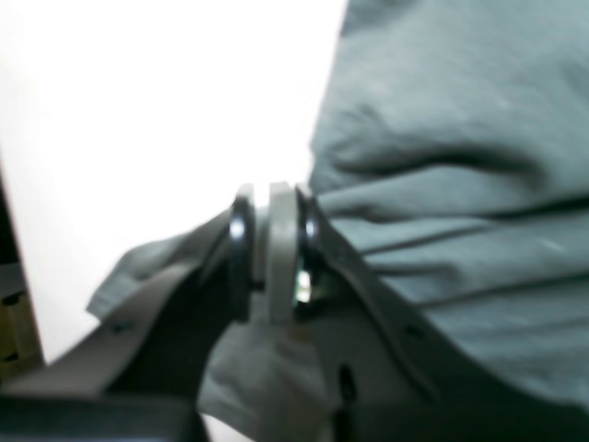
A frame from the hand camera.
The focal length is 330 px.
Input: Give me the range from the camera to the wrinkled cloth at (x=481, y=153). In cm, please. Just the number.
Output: 13.1
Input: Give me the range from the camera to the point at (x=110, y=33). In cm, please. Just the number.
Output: 18.2
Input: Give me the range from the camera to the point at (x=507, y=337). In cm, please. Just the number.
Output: 13.8
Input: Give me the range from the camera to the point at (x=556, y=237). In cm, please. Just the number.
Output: 12.7
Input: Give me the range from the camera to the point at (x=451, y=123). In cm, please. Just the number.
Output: 13.2
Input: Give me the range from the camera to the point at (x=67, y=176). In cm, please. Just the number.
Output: 20.7
